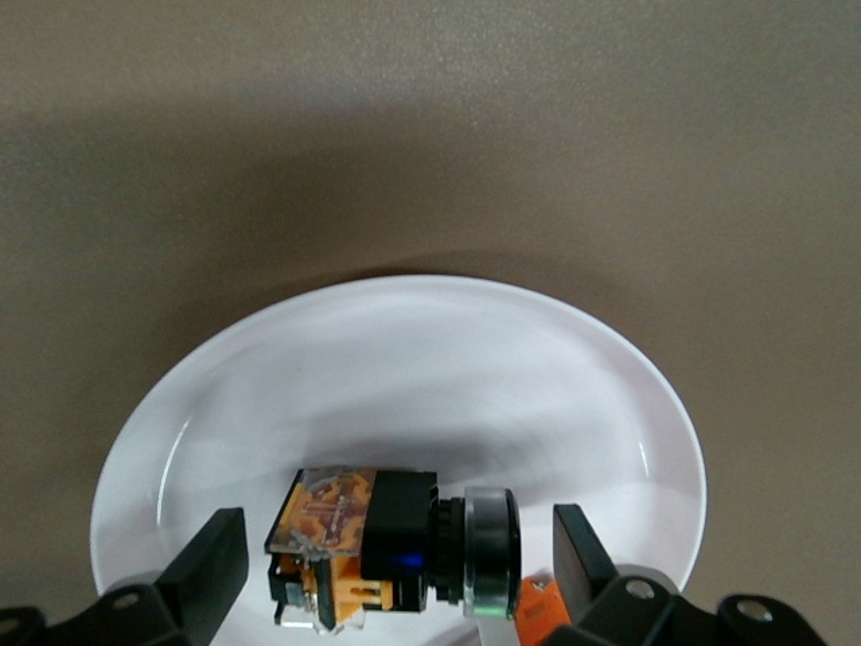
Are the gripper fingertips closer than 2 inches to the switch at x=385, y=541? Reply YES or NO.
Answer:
YES
